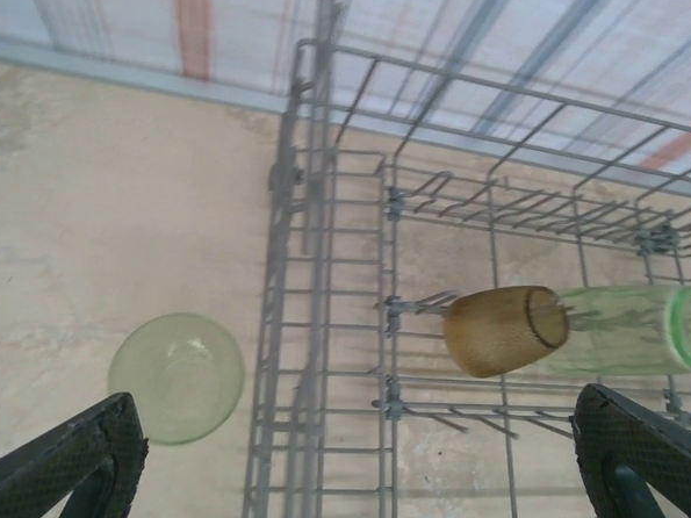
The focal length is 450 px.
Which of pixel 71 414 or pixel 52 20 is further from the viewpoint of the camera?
pixel 52 20

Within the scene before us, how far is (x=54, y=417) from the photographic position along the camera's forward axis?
1.148 feet

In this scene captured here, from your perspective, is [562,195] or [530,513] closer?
[530,513]

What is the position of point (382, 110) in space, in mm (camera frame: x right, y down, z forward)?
(45, -178, 543)

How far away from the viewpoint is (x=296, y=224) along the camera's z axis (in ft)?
1.497

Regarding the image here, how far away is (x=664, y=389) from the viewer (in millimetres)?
470

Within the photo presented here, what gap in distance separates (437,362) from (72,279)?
339 mm

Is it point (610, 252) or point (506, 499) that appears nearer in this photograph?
point (506, 499)

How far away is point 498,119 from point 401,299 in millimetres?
286

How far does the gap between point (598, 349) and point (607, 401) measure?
316 mm

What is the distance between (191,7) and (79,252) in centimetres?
25.0

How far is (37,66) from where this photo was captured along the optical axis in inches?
17.61

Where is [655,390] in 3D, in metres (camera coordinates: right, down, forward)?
(0.341, 0.145, 0.491)

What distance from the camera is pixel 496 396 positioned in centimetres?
44.9

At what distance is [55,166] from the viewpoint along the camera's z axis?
41.5 cm

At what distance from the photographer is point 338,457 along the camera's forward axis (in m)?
0.392

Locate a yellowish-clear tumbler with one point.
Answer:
(177, 378)

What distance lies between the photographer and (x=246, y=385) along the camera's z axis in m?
0.395
